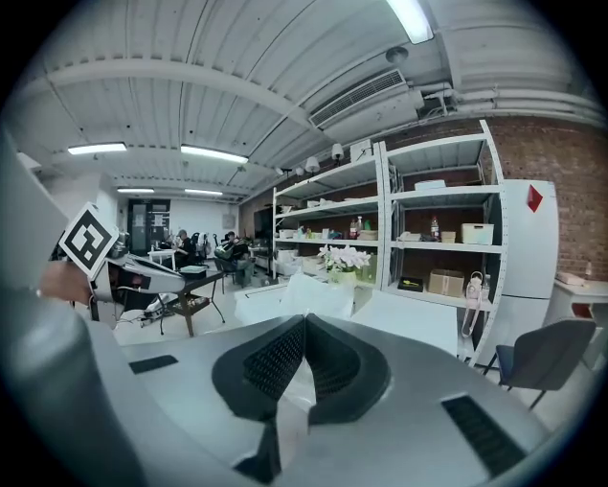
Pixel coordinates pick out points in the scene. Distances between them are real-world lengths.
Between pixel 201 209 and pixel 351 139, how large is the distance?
19.754 ft

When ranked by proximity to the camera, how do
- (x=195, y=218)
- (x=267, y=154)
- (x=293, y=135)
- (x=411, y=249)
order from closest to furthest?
(x=411, y=249)
(x=293, y=135)
(x=267, y=154)
(x=195, y=218)

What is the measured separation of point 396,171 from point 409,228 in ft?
2.42

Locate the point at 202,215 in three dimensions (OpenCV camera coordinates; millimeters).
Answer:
(-4218, -1183, 5275)

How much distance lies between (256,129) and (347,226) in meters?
2.26

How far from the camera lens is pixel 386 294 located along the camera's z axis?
628 millimetres

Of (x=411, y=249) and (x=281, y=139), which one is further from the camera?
(x=281, y=139)

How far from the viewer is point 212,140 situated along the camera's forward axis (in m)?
2.13

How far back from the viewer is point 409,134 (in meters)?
1.40

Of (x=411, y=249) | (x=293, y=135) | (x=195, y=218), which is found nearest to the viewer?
(x=411, y=249)

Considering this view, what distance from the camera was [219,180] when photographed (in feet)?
13.85

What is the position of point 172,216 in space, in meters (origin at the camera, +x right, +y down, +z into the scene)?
(-5.214, -1.098, 4.571)

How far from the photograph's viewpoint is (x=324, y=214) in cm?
228.7

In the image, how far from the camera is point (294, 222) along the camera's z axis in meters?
3.05

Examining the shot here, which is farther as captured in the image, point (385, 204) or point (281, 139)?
point (281, 139)

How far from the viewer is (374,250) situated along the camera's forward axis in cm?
188.3

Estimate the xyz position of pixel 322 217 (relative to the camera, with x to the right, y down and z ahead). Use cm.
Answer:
(32.9, -47.8, 258.8)

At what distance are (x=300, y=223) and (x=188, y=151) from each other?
2.47 meters

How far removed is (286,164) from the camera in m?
3.44

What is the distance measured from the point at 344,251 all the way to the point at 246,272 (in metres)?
2.74

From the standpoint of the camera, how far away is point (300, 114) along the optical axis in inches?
64.36

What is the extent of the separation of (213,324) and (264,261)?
2744 millimetres
